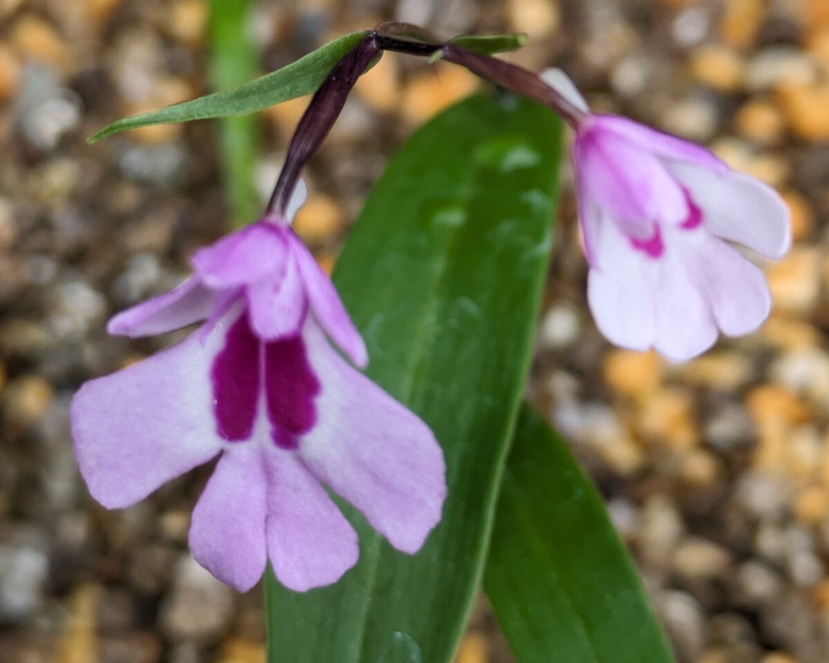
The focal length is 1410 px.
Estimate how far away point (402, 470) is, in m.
0.066
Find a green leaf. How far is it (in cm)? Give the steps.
Pixel: (248, 92)
Edge pixels: (91, 141), (369, 32)
Apparent size = √((369 − 91)² + (141 − 32)²) = 299 px
Actual size ≈ 1.5 cm
Distance = focal length × actual size / apparent size = 1410 × 1.5 / 299 = 7.1 cm
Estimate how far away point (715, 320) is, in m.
0.077
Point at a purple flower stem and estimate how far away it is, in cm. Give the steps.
Pixel: (478, 67)
Edge pixels: (377, 27), (583, 112)
Apparent size = √((583 − 377)² + (112 − 27)²) = 223 px
Actual size ≈ 1.2 cm
Distance = focal length × actual size / apparent size = 1410 × 1.2 / 223 = 7.6 cm
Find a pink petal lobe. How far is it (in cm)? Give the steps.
Pixel: (372, 451)
Edge pixels: (306, 324), (425, 537)
Apparent size = √((425 − 306)² + (537 − 324)²) = 244 px
Actual size ≈ 1.2 cm
Distance = focal length × actual size / apparent size = 1410 × 1.2 / 244 = 6.9 cm
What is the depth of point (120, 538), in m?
0.113
